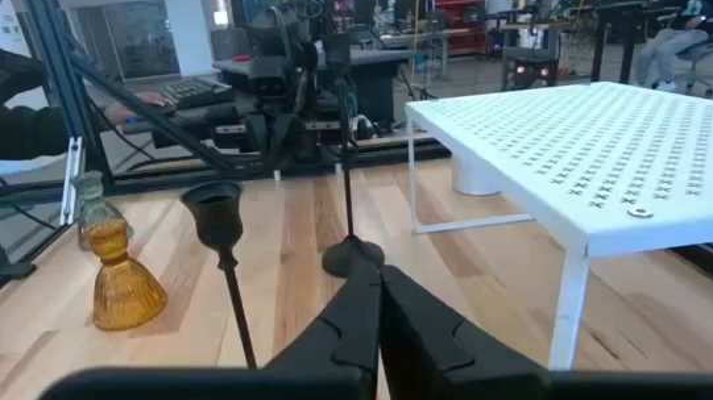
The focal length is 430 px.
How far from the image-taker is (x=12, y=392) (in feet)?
1.031

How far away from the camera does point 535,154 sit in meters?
0.271

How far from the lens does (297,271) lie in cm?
45.2

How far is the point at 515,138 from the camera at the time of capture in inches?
12.17

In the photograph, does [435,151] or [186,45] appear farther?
[186,45]

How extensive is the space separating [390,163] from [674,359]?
51.1 centimetres

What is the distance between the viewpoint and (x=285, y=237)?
1.728 ft

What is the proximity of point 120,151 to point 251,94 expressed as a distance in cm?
38.3

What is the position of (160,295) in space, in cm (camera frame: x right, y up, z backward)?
(-19.2, -9.4, -40.8)

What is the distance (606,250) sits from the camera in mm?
181

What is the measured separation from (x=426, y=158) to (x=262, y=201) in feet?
0.993

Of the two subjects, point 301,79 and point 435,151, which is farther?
point 435,151

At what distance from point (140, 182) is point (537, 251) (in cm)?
63.5

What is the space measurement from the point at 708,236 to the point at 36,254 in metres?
0.658

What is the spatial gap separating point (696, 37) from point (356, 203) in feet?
13.709

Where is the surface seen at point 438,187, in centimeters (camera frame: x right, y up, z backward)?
(12.0, 1.8, -64.2)

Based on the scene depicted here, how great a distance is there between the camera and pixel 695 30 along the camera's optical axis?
351.2 cm

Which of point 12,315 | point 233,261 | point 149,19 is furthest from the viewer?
point 149,19

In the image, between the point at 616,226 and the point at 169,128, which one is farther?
the point at 169,128

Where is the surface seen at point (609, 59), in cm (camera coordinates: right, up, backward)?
(219.2, 121.6, -381.7)

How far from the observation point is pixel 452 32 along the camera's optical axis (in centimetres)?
414.3

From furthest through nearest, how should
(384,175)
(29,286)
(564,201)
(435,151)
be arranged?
(435,151), (384,175), (29,286), (564,201)

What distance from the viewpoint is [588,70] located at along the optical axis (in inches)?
153.11
